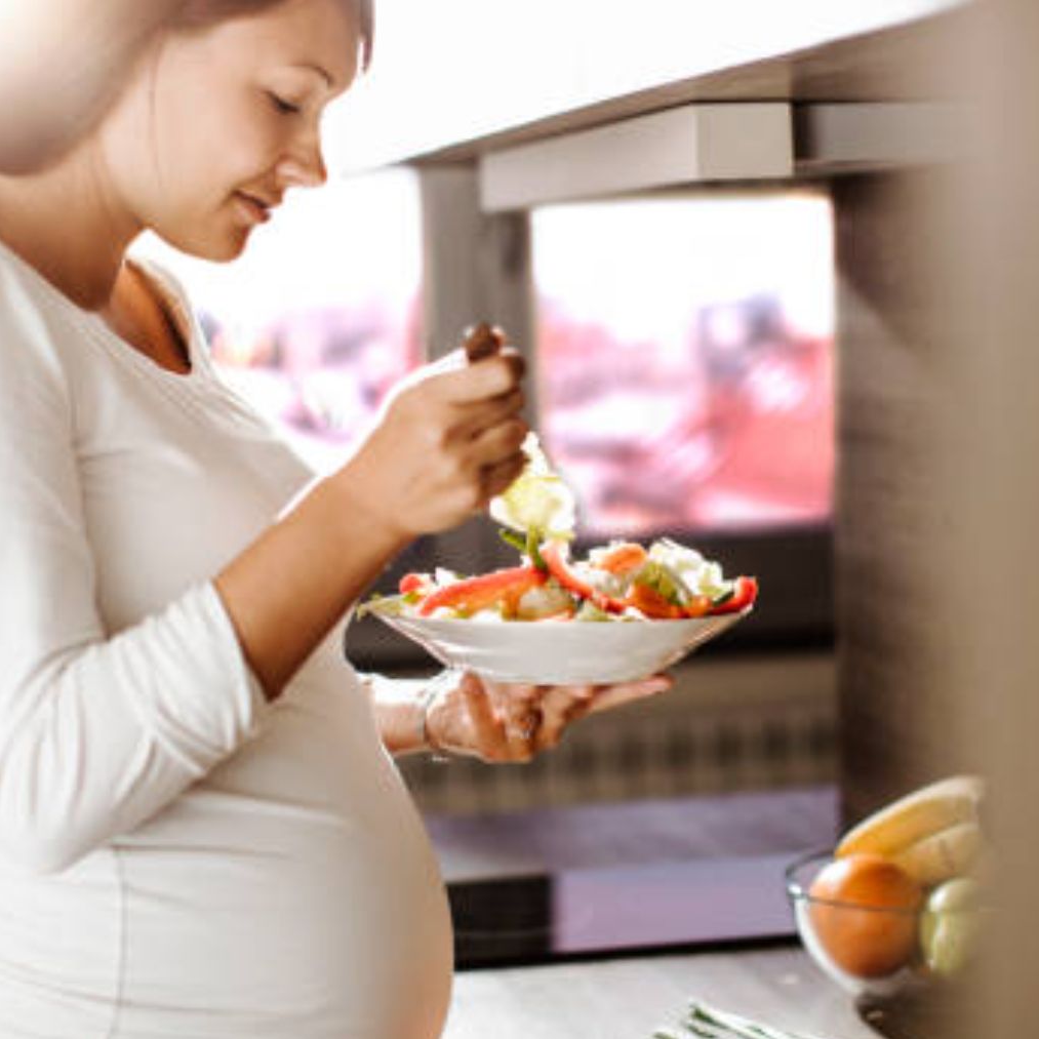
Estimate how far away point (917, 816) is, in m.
1.45
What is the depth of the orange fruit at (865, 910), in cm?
139.8
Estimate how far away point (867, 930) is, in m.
1.40
